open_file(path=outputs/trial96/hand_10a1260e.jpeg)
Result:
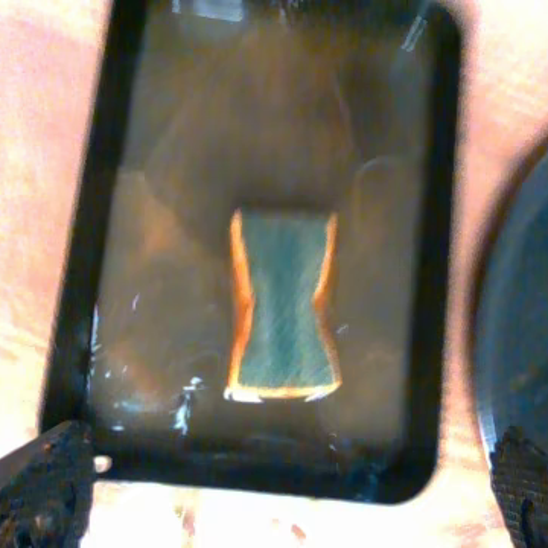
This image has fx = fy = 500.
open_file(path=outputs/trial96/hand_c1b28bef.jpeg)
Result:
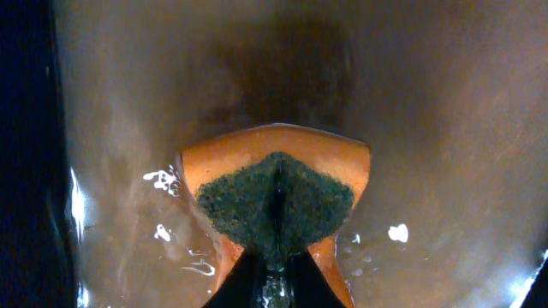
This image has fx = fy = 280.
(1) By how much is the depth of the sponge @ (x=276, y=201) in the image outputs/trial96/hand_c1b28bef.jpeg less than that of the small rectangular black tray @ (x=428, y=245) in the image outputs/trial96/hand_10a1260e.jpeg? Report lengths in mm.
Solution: 204 millimeters
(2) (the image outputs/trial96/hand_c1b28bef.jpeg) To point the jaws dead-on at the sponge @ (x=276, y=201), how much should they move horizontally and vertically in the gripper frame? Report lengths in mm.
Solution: 1 millimeter to the right and 28 millimeters up
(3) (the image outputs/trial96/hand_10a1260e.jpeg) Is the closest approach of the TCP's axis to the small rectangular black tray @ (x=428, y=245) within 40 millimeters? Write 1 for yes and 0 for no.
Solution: 0
